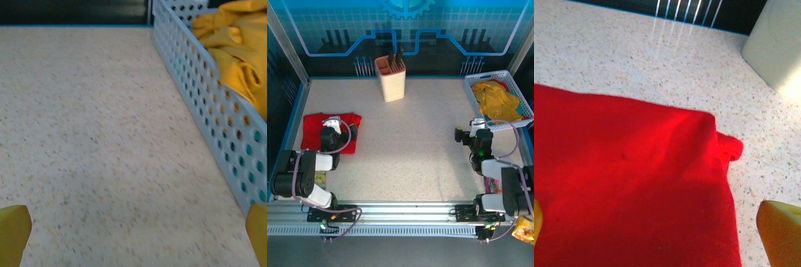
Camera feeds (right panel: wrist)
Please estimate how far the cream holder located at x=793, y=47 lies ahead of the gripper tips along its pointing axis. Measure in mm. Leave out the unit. 216
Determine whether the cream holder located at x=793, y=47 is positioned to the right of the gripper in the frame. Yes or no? Yes
